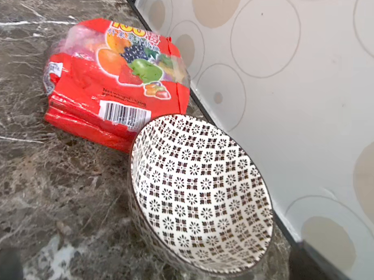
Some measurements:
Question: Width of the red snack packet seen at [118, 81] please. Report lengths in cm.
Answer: Something like 13.6 centimetres.

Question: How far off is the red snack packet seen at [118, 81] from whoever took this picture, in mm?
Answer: It's about 260 millimetres away.

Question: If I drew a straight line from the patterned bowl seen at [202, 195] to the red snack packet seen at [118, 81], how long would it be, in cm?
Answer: Around 12.5 centimetres.

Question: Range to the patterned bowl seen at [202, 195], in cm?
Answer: Roughly 24.5 centimetres.

